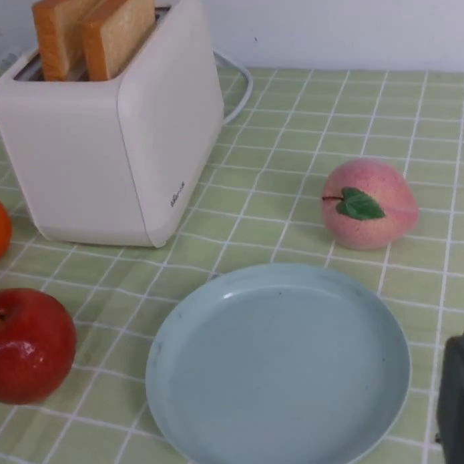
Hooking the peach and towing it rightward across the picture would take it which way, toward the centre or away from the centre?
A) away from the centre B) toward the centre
A
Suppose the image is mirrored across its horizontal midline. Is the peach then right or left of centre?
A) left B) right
B
